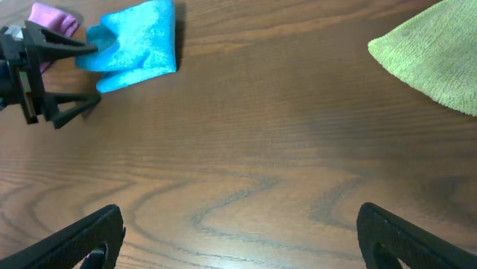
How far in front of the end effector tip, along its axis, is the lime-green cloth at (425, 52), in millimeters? 163 mm
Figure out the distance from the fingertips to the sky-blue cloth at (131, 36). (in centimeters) 34.5 cm
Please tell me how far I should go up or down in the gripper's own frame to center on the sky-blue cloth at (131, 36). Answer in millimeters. up: 53 mm
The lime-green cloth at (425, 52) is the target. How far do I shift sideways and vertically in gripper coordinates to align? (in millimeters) right: 174 mm; up: 47 mm
